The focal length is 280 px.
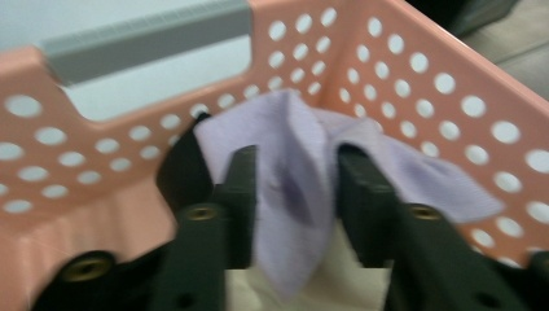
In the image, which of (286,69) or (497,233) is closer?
(497,233)

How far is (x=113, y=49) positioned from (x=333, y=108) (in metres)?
0.130

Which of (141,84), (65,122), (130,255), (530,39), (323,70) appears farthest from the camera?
(530,39)

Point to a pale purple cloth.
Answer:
(294, 149)

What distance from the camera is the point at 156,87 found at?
0.716 feet

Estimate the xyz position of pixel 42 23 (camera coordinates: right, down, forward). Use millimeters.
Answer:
(-212, -120, 256)

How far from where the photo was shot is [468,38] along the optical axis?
4.665 ft

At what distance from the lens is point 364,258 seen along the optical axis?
7.8 centimetres

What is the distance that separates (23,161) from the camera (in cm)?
11.1

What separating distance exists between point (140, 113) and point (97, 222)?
0.207 ft

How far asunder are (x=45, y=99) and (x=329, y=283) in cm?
13.6

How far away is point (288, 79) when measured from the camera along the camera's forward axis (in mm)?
159

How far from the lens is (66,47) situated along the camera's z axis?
0.311 ft

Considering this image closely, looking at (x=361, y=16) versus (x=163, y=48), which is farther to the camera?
(x=361, y=16)

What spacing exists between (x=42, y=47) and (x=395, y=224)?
0.407 ft

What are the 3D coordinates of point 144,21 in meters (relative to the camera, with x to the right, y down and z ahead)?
(-0.049, -0.051, 0.106)

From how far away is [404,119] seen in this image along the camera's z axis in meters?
0.144

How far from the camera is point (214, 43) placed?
4.76 inches
